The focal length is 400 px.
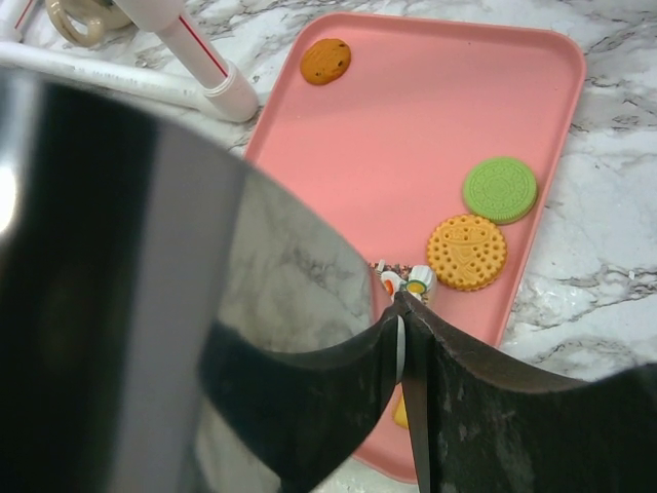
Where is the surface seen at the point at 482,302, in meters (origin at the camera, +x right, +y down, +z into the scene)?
(0.094, 0.033, 0.249)

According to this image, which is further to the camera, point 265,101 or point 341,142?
point 265,101

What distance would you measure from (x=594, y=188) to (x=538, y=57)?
10.3cm

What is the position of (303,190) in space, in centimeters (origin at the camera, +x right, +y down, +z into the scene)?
(-2.2, -4.5, 31.0)

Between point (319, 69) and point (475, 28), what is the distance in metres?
0.122

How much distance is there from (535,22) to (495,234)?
0.171 meters

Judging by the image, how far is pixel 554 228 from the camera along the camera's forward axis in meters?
0.252

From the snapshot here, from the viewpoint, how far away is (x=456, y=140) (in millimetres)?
283

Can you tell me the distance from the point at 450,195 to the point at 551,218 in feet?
0.213

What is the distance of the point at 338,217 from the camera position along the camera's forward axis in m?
0.295

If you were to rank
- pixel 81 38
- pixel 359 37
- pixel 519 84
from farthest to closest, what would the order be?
pixel 81 38
pixel 359 37
pixel 519 84

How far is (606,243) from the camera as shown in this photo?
0.241 m

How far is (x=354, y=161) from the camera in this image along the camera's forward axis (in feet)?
0.994

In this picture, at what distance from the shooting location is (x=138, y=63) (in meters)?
0.413

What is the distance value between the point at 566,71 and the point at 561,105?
0.026 metres

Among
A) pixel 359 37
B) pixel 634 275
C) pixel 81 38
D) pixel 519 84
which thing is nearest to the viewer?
pixel 634 275

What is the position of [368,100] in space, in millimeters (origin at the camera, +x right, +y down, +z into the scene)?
(28, -116, 313)

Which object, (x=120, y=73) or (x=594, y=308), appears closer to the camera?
(x=594, y=308)

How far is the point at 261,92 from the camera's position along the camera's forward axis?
352 millimetres

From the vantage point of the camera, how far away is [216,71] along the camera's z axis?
288 millimetres

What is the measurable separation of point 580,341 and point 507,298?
4.7cm

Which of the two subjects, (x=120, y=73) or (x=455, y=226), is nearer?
(x=455, y=226)

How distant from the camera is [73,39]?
37.2cm
